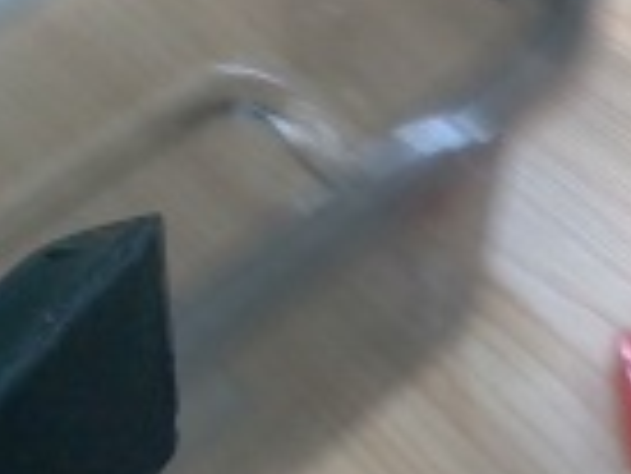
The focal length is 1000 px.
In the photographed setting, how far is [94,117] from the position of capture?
0.335 m

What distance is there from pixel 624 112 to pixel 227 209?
0.418 ft

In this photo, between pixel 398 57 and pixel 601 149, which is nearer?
pixel 601 149

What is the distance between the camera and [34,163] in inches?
12.97

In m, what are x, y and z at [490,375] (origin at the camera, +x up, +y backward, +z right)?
(-0.038, -0.272, 0.049)

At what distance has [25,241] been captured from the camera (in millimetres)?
314

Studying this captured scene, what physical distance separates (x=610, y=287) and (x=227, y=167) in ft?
0.402

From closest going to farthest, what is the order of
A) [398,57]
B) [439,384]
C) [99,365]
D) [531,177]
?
[99,365]
[439,384]
[531,177]
[398,57]

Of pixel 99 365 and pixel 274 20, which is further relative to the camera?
pixel 274 20

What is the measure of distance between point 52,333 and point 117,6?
0.298m

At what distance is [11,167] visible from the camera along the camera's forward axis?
12.99 inches

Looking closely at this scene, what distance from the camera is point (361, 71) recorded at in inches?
13.00

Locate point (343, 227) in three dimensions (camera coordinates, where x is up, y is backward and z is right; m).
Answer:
(0.001, -0.155, 0.005)

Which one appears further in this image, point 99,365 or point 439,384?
point 439,384

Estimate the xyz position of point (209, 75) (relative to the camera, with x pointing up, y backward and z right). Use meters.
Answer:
(0.053, -0.338, -0.034)

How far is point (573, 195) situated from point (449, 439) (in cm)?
8.5

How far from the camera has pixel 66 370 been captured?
0.080 meters

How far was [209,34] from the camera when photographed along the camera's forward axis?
1.139 feet

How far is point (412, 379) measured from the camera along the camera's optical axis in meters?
0.275

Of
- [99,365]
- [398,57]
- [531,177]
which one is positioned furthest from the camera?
[398,57]

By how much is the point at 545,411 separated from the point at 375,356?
0.049m

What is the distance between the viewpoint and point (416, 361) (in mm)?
278

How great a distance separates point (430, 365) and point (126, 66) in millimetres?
149
